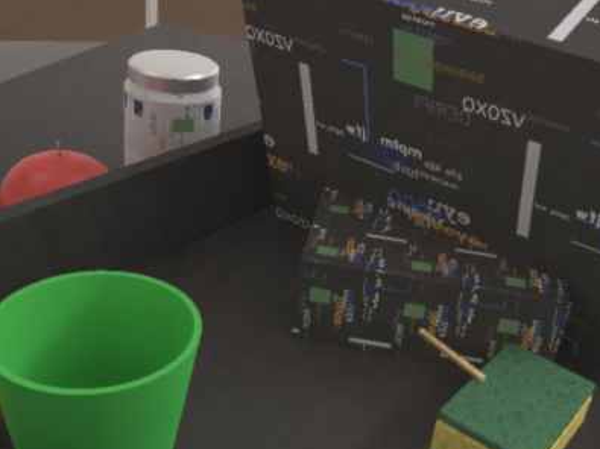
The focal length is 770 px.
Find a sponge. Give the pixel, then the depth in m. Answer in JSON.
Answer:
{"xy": [512, 420], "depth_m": 0.391}

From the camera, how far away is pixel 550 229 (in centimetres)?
44.2

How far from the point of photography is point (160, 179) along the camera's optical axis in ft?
1.714

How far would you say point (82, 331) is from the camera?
1.249 feet

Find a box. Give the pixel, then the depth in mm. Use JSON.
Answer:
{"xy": [497, 117], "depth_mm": 417}

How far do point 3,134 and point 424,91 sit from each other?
43.1cm

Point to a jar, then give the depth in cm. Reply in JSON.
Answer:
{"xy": [169, 102], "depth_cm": 59.5}

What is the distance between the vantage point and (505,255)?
0.480 metres

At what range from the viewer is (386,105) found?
46.5 cm

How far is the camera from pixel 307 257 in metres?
0.459

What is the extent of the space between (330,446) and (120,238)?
0.200 metres

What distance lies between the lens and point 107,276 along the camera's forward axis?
374mm

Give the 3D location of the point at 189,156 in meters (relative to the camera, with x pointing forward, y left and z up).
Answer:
(0.537, 0.074, 0.046)

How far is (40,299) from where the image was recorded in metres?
0.363

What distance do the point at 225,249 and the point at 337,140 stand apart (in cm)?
12.3

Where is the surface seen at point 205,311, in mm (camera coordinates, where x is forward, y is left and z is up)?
(502, 59, -55)

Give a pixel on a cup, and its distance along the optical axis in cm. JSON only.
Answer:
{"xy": [87, 346], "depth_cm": 38.4}
